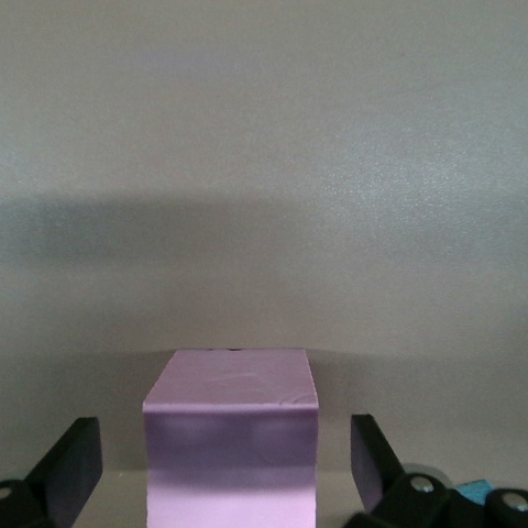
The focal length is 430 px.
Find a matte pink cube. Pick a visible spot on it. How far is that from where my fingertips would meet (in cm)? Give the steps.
Where the fingertips would meet: at (226, 420), depth ≈ 16.4 cm
Matte pink cube: at (231, 415), depth ≈ 14.0 cm
Forward = object depth − fingertip depth = 14.0 − 16.4 = -2.4 cm
Right of the fingertips ≈ 0.3 cm
Down from the fingertips ≈ -1.1 cm
Total distance = √(forward² + right² + down²) = √((-2.4)² + 0.3² + (-1.1)²) = 2.7 cm
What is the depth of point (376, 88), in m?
0.188
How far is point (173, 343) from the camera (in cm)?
20.6
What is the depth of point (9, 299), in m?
0.204
